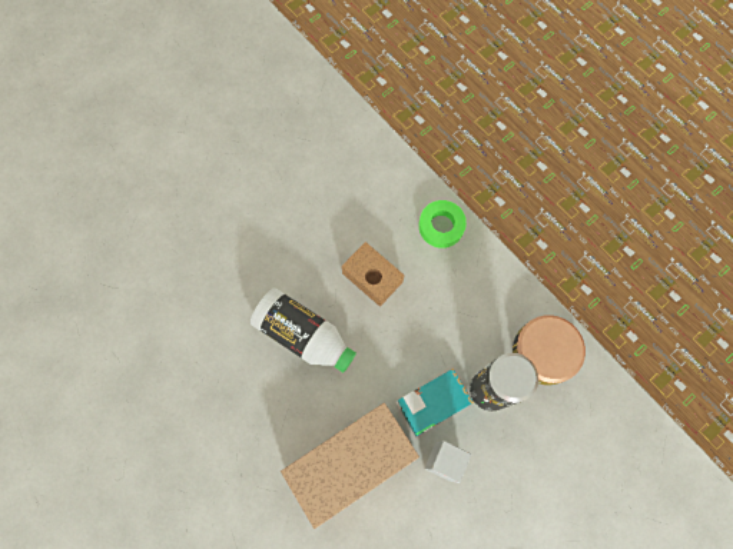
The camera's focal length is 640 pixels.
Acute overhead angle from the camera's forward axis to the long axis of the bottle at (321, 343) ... 60 degrees
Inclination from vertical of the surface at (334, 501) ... 90 degrees
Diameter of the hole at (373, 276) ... 2.2 centimetres
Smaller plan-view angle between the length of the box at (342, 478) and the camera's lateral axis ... 33 degrees
